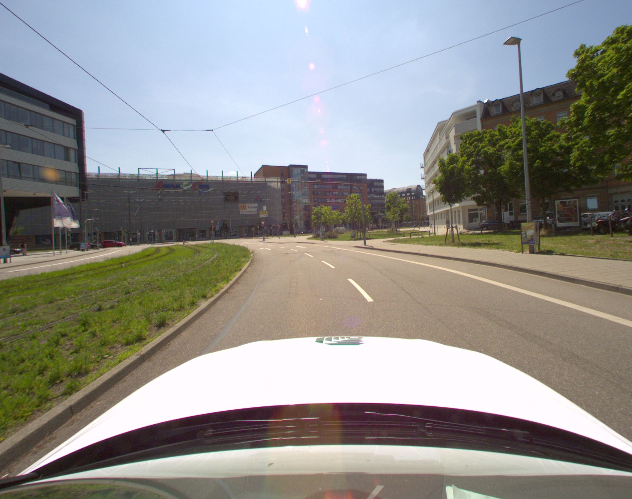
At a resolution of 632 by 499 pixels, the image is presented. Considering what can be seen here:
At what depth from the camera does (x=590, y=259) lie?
8821 mm

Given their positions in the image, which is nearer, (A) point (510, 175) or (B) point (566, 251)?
(B) point (566, 251)

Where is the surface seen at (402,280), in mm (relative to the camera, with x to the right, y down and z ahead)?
(2520, 892, 8372)

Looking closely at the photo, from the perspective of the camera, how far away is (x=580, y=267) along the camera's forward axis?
787 cm

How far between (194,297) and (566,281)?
9.15 m

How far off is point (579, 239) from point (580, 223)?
4.12 m

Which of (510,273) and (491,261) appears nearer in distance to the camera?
(510,273)

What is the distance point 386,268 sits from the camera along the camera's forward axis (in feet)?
36.8

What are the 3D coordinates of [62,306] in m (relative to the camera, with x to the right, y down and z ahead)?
(-5.45, 1.19, 6.83)

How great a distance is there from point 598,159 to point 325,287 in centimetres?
1493

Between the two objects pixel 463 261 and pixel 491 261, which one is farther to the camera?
pixel 463 261

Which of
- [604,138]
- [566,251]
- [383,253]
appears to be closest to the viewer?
[566,251]

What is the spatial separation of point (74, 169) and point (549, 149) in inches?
2379

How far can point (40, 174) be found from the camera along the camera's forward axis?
45.4m

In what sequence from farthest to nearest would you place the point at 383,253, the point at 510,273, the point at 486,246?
1. the point at 383,253
2. the point at 486,246
3. the point at 510,273

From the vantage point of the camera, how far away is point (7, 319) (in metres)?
6.22

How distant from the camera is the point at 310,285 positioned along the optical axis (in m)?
8.26

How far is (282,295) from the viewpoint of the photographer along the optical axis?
7290 mm

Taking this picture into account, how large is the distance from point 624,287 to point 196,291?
9.07m

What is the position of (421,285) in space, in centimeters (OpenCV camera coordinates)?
(280, 93, 757)

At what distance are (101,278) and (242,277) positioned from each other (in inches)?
227

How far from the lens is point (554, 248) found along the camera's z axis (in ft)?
37.5

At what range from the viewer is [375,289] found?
7.27 m
